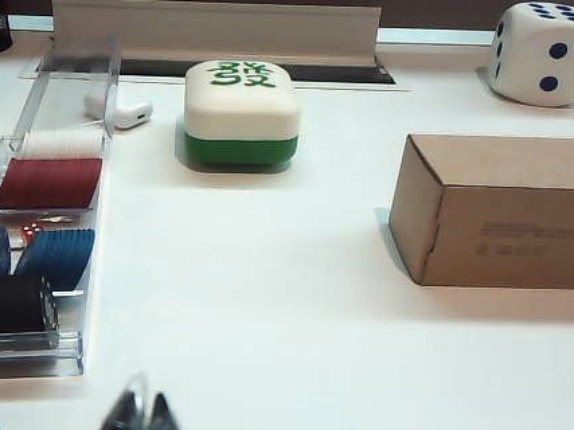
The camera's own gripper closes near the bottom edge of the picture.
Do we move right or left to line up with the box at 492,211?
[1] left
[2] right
2
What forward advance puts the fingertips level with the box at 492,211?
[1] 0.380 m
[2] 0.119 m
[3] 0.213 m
3
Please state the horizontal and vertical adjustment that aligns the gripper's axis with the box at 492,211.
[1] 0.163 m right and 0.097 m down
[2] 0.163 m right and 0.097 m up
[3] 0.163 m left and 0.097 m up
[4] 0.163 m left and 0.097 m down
1
